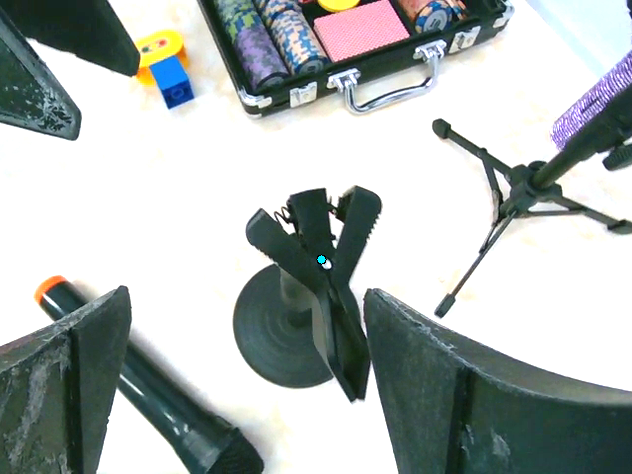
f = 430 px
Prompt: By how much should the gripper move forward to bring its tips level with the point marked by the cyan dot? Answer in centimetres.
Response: 1.5 centimetres.

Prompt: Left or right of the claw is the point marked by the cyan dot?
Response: Right.

